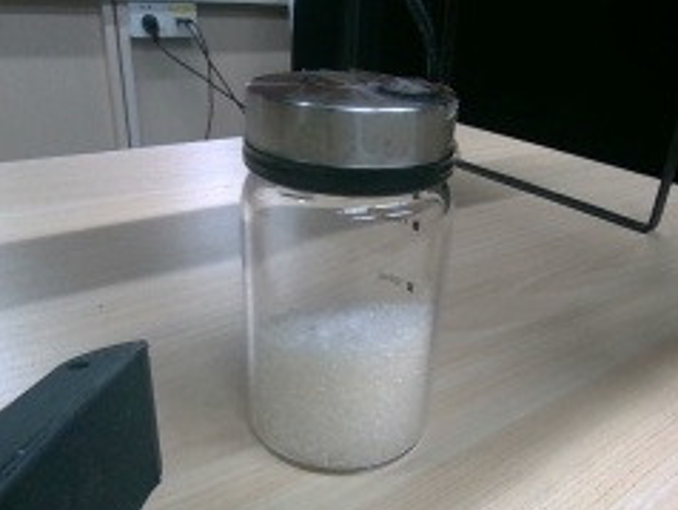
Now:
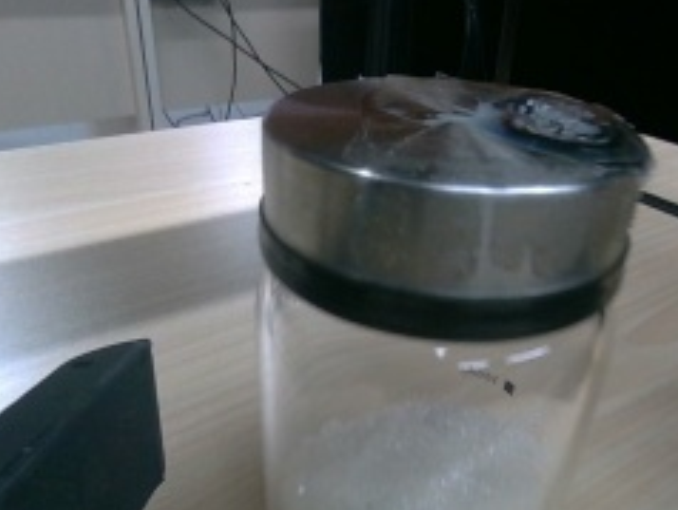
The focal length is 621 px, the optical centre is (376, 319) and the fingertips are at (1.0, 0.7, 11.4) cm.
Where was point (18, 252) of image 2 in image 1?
[40, 232]
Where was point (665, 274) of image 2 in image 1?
[562, 249]
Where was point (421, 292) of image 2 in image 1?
[330, 166]
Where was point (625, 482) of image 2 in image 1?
[505, 372]
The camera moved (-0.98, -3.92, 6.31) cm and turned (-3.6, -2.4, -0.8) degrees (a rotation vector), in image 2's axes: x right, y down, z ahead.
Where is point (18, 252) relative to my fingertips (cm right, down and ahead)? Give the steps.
Match in image 1: (40, 232)
Lens distortion: small
Without the rotation = (40, 232) rotated by (3.6, 2.4, 0.8) degrees = (71, 190)
Shift in y = 190 - 252 = -62 px
Pixels from centre = 190 - 319 = -129 px
Depth = (focal length * move down - pixels from centre * move ahead) / shift = (621 * (-3.92) - (-129) * 6.31) / (-62) = (-2434.32 - (-813.99)) / (-62) = -1620.33 / (-62) = 26.1 cm
Right of the camera ~ -15.2 cm
Down from the camera ~ -2.9 cm
Offset = (right, down, depth) - fingertips = (-15.2, -2.9, 26.1) - (1.0, 0.7, 11.4) = (-16.2, -3.6, 14.7) cm
Would the fingertips close on that exact spot? no
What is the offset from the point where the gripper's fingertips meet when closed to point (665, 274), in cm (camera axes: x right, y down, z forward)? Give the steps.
Match in image 1: (562, 249)
Lens distortion: small
Without the rotation = (562, 249) rotated by (3.6, 2.4, 0.8) degrees = (594, 211)
Shift in x = 594 - 665 = -71 px
Pixels from centre = 594 - 376 = 218 px
Depth = (focal length * move right - pixels from centre * move ahead) / shift = (621 * (-0.98) - 218 * 6.31) / (-71) = (-608.58 - 1375.58) / (-71) = -1984.16 / (-71) = 27.9 cm
Right of the camera = (x - centre x) * depth / focal length = (665 - 376) * 27.9 / 621 = 13.0 cm
Down from the camera = (y - centre y) * depth / focal length = (274 - 319) * 27.9 / 621 = -2.0 cm
Offset = (right, down, depth) - fingertips = (13.0, -2.0, 27.9) - (1.0, 0.7, 11.4) = (12.0, -2.7, 16.5) cm
Would the fingertips close on that exact spot? no
